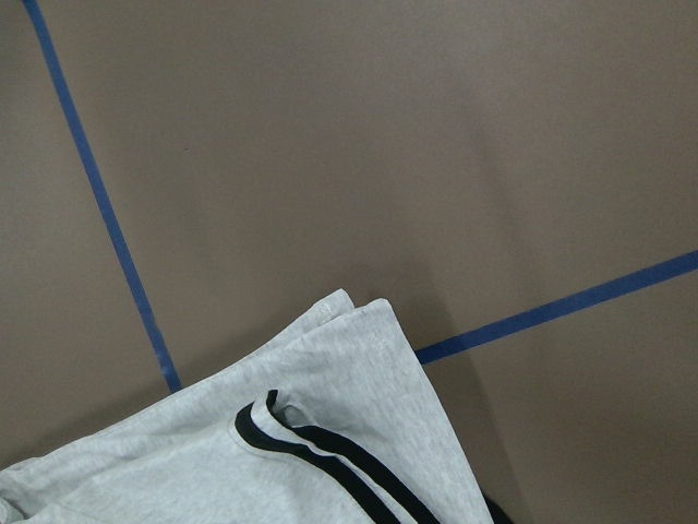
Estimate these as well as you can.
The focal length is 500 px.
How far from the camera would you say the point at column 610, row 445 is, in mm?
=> Seen from the camera, the point at column 610, row 445 lies at a depth of 289 mm.
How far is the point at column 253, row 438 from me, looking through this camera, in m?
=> The point at column 253, row 438 is at a depth of 0.272 m.
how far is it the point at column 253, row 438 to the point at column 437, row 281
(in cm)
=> As the crow flies, the point at column 253, row 438 to the point at column 437, row 281 is 13.9 cm.
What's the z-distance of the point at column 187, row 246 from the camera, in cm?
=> From where the picture was taken, the point at column 187, row 246 is about 34.4 cm away.
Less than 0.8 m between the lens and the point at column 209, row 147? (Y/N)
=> Y
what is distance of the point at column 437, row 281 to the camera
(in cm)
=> The camera is separated from the point at column 437, row 281 by 30.8 cm.
